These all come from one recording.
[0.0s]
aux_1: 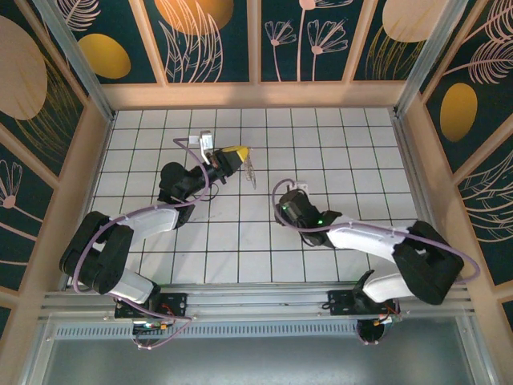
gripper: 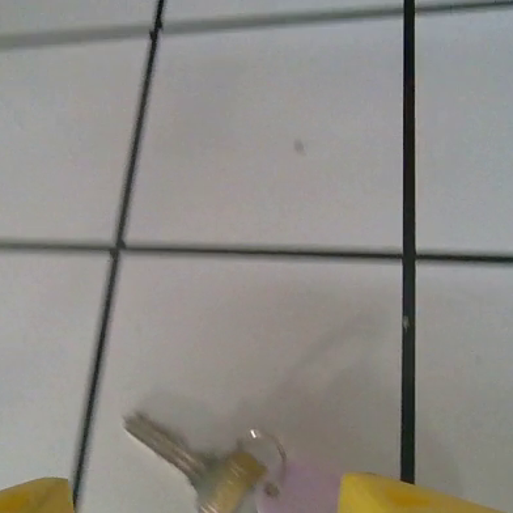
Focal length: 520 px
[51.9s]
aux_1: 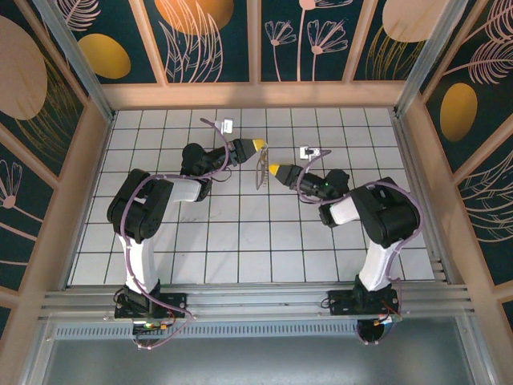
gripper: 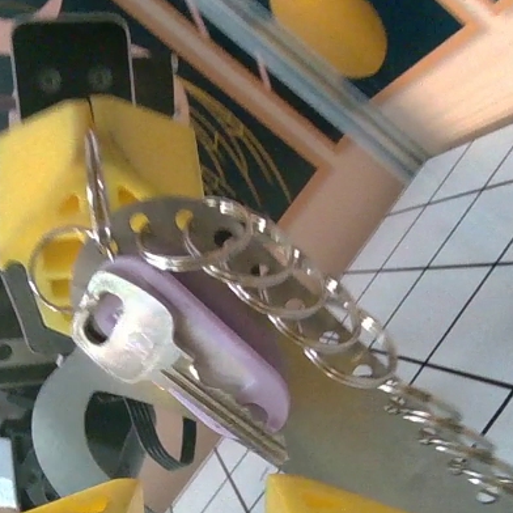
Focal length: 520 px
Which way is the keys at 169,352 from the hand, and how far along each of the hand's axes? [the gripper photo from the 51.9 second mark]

Left by 0.7 cm, then up by 1.7 cm, then forward by 2.4 cm.

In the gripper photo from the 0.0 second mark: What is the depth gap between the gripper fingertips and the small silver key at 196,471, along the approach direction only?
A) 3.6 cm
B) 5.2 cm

B

